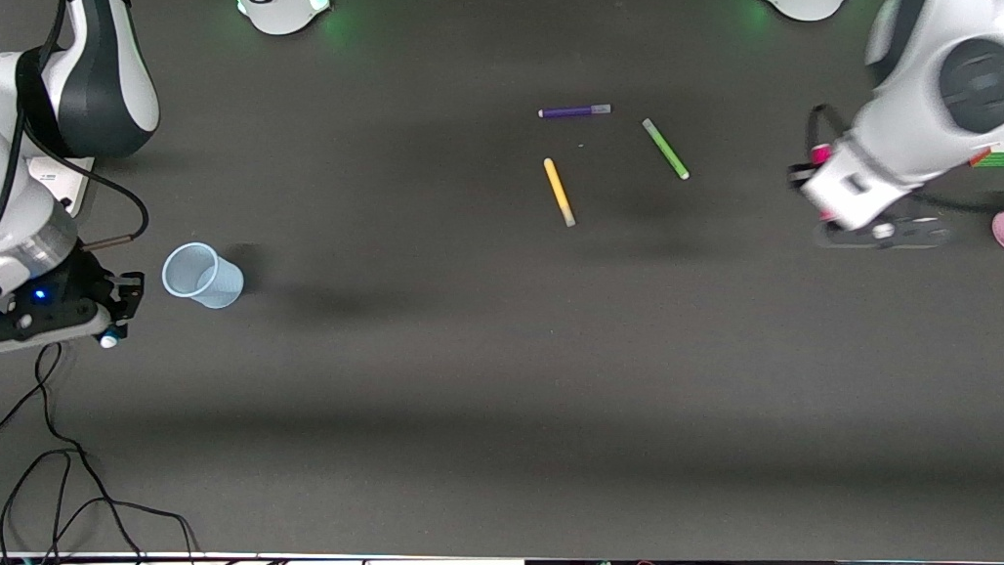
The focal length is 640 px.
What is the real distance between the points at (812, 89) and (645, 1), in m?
0.357
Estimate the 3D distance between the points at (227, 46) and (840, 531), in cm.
135.8
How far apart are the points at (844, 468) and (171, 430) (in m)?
1.037
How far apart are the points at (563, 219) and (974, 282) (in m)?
0.676
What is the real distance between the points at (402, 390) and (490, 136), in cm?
46.9
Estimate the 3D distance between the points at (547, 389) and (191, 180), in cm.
74.5
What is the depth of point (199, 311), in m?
1.073
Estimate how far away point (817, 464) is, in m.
0.952
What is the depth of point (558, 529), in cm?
94.2
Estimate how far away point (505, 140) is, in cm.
116.7
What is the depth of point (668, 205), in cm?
110.9
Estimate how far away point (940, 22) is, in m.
0.487
